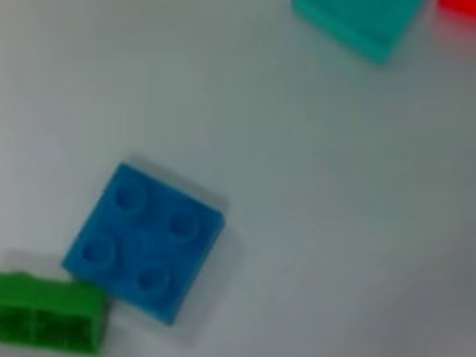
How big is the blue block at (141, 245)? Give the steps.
Actual size ~ 3.0 cm
Edge pixels: (115, 296), (172, 188)
Size in the image = sqrt((172 - 115)**2 + (296 - 188)**2) = 122 px
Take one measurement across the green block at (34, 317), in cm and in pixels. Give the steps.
Actual size ~ 1.7 cm
Edge pixels: (31, 345), (40, 278)
Size in the image = sqrt((40 - 31)**2 + (345 - 278)**2) = 68 px
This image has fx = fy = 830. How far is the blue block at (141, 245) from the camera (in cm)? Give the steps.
Distance = focal length * actual size / size in the image = 830 * 3.0 / 122 = 20.4 cm
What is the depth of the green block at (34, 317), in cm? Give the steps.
Distance = focal length * actual size / size in the image = 830 * 1.7 / 68 = 20.8 cm
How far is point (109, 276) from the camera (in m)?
0.205
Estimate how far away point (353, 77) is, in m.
0.233
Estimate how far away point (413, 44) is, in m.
0.237
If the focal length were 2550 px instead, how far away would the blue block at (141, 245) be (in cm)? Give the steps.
Distance = focal length * actual size / size in the image = 2550 * 3.0 / 122 = 62.7 cm
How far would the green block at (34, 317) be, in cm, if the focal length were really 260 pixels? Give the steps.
Distance = focal length * actual size / size in the image = 260 * 1.7 / 68 = 6.5 cm
